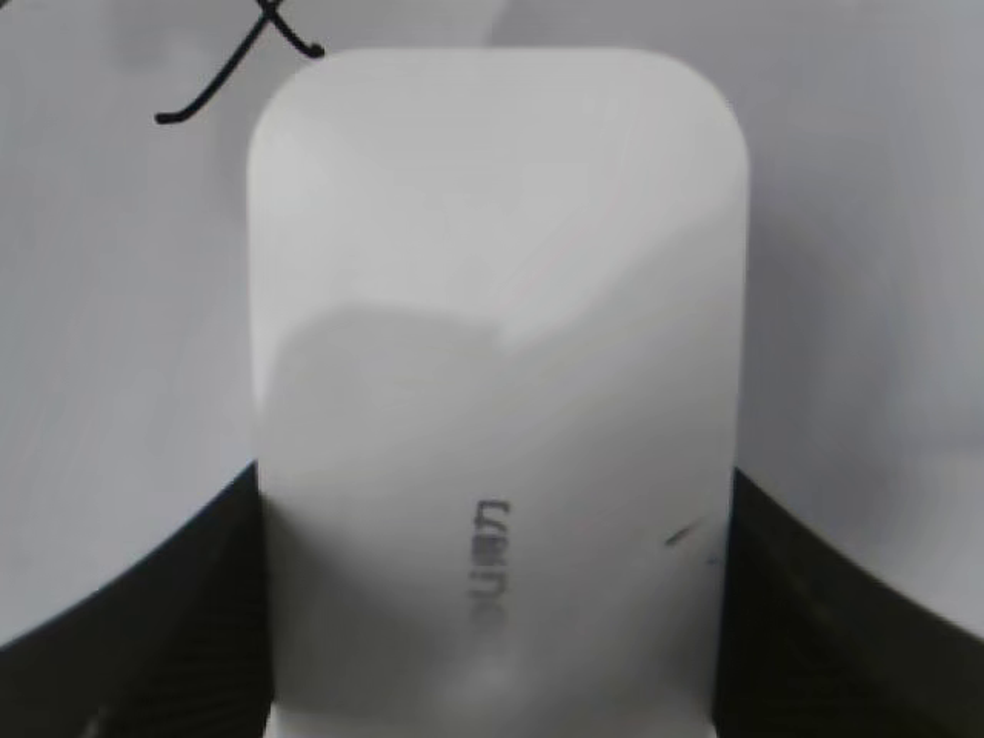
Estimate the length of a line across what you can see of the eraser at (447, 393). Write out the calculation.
Real span ≈ 6.1 cm
Endpoints: (254, 393), (738, 393)
Span in the image = 738 - 254 = 484 px
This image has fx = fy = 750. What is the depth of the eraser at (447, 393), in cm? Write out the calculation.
Distance = focal length * real span / span in the image = 750 * 6.1 / 484 = 9.5 cm
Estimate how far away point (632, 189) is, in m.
0.090
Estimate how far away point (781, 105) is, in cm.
15.9
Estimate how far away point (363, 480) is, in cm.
9.5
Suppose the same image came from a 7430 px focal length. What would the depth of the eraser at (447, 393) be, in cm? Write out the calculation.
Distance = focal length * real span / span in the image = 7430 * 6.1 / 484 = 93.6 cm
